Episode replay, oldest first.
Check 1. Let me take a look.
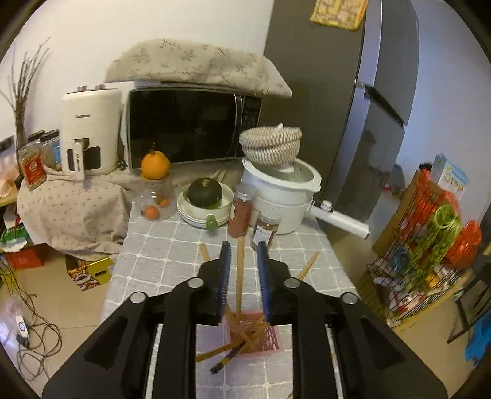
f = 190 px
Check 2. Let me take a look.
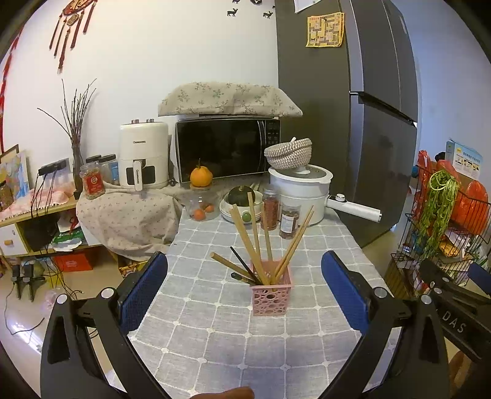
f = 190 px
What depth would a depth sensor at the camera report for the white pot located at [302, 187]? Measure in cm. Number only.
59.2
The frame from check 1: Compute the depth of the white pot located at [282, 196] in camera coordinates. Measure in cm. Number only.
48.1
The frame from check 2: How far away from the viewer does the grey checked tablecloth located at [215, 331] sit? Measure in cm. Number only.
30.8
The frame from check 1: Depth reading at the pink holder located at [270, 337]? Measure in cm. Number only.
24.3
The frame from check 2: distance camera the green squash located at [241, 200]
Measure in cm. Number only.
68.5
